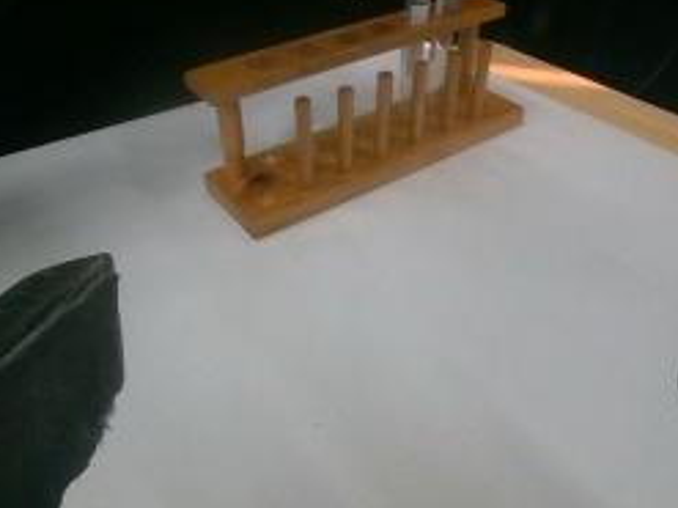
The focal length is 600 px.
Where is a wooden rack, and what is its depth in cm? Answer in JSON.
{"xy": [281, 185], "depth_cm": 38.2}
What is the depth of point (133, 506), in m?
0.234
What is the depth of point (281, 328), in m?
0.306
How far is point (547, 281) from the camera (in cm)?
32.7
